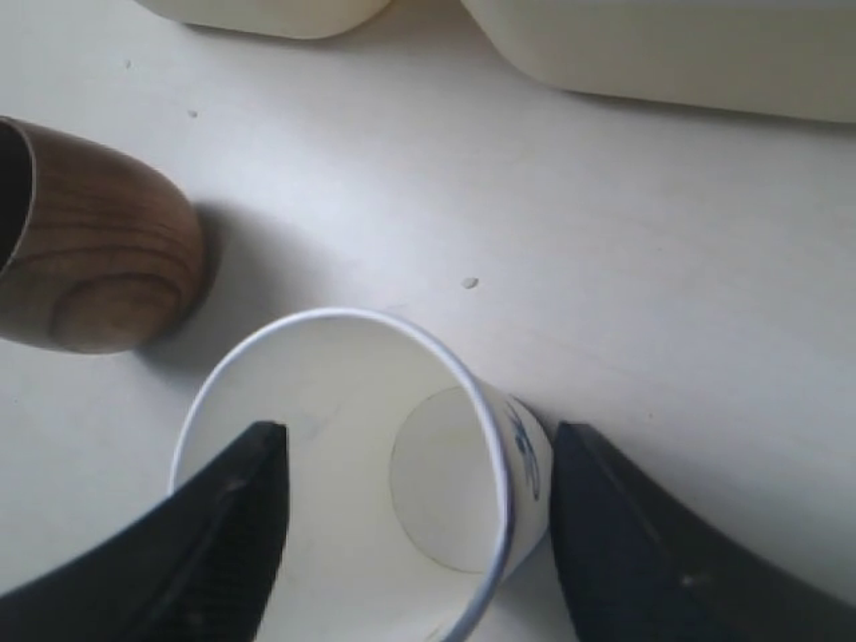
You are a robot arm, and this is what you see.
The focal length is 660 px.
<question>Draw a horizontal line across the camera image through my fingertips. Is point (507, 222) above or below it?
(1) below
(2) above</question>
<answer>2</answer>
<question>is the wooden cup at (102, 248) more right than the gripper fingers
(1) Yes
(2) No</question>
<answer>2</answer>
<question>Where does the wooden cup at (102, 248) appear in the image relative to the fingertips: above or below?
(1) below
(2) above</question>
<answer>2</answer>
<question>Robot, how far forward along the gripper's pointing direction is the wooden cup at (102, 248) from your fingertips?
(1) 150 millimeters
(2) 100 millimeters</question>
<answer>2</answer>
